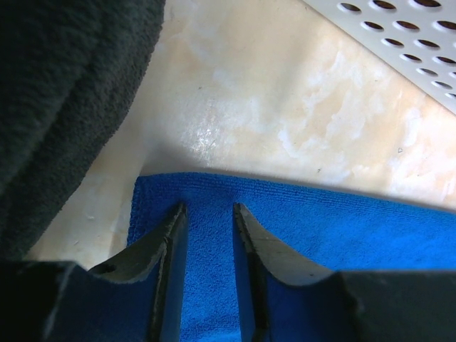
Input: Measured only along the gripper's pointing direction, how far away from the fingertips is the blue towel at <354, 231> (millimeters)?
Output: approx. 18 millimeters
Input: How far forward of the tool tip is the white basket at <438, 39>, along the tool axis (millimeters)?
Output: approx. 25 millimeters
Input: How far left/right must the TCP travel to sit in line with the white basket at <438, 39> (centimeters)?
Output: right by 8.2 centimeters
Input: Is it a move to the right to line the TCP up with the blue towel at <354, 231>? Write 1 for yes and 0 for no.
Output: 1
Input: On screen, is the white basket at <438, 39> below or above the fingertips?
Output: above
